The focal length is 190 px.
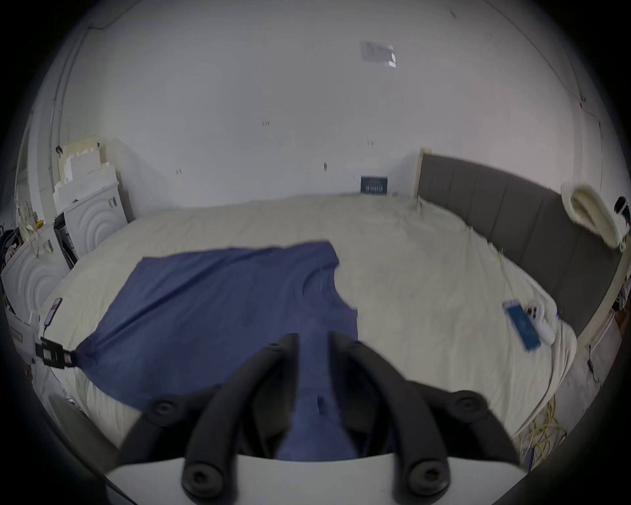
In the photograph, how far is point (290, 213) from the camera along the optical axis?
0.805 m

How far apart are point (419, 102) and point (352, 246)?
3.660ft

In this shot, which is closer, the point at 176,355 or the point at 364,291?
the point at 176,355

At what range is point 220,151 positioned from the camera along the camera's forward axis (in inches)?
37.16

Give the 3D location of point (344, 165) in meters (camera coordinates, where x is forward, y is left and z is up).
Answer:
(1.042, -0.171, 0.525)

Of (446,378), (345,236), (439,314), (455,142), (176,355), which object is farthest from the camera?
(455,142)

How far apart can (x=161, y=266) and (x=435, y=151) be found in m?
1.578

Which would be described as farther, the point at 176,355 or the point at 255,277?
the point at 255,277

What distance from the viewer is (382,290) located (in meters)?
0.390

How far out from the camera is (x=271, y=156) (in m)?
0.991

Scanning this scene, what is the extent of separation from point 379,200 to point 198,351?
98.8 centimetres

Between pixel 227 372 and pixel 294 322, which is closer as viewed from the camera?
pixel 227 372

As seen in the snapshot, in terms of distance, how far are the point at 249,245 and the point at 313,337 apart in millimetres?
378

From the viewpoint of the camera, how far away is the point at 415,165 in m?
1.035

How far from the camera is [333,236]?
599 mm

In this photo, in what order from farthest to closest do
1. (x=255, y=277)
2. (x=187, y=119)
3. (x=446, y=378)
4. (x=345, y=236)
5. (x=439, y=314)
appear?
(x=187, y=119), (x=345, y=236), (x=255, y=277), (x=439, y=314), (x=446, y=378)

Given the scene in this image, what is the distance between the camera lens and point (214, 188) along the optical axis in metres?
1.060

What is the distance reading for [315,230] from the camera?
2.113ft

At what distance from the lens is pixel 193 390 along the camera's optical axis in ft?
0.654

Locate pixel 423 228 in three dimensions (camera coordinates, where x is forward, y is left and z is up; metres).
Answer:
(0.624, -0.401, 0.092)

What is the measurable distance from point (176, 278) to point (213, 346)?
26.0cm

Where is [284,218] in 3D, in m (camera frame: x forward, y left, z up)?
(0.759, 0.132, 0.143)

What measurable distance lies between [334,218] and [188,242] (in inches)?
22.77
